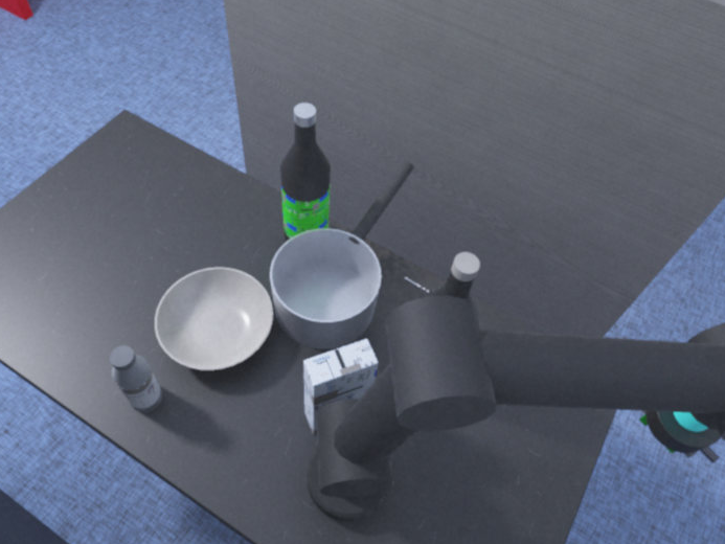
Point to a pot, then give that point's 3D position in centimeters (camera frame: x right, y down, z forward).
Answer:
(331, 278), at (-5.3, 1.1, 104.4)

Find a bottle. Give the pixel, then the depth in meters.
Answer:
(304, 178), 0.906 meters

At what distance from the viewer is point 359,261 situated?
3.347 ft

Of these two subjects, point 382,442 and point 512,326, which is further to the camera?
point 512,326

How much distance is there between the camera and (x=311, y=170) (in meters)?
0.900

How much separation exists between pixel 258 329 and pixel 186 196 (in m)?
0.320

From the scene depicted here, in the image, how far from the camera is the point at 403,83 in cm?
125.2

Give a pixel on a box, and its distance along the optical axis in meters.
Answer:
[338, 377], 0.754 meters

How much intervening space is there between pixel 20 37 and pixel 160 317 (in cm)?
208.6

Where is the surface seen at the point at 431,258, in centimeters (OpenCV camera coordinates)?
(18.4, -3.5, 164.4)

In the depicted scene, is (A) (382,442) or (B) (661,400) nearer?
(B) (661,400)

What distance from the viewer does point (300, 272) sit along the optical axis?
3.433 feet

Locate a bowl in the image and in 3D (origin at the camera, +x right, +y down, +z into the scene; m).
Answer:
(213, 318), at (-0.239, 0.075, 0.988)

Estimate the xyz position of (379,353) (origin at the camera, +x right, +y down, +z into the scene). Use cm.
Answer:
(2.6, 12.8, 98.0)

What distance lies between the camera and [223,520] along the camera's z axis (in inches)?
32.74

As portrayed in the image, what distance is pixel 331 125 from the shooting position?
146.7cm

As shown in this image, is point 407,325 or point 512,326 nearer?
point 407,325

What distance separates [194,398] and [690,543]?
1.347m

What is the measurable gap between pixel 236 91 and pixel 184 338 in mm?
833

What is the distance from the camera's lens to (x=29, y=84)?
228.7cm

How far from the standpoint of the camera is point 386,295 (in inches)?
40.88
